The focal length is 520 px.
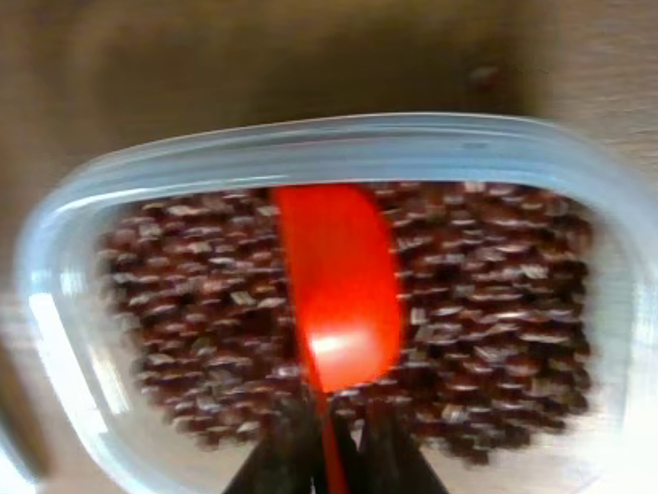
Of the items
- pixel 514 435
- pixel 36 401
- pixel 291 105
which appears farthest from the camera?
pixel 36 401

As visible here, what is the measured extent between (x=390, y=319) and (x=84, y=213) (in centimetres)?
7.9

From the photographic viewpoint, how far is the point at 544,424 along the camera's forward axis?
0.148m

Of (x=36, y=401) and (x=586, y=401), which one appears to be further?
(x=36, y=401)

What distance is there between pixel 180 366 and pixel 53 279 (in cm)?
4.6

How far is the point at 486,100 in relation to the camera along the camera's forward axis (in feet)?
0.520

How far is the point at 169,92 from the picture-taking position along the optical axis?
18.4cm

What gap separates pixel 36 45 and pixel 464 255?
17.0 cm

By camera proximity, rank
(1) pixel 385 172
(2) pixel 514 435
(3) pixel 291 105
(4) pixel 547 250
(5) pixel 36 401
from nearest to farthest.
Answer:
(1) pixel 385 172, (4) pixel 547 250, (2) pixel 514 435, (3) pixel 291 105, (5) pixel 36 401

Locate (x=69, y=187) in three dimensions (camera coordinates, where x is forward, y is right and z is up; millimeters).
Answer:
(124, -61, 14)

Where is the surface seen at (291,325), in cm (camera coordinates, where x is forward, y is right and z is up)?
(14.7, -1.0, -2.2)

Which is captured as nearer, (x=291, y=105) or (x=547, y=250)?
(x=547, y=250)

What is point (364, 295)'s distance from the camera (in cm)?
12.7

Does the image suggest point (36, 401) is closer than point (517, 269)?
No

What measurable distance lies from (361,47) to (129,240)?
9.0cm

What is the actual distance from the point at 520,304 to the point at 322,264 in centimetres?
5.4

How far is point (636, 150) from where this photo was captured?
0.154 metres

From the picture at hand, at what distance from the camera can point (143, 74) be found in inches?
7.24

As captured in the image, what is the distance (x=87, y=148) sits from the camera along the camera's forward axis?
0.204 meters

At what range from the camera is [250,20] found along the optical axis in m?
0.166

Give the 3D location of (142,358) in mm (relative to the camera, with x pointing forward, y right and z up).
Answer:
(164, -58, -34)

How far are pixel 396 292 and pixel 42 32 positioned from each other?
0.159 m

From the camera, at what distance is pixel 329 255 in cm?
12.6
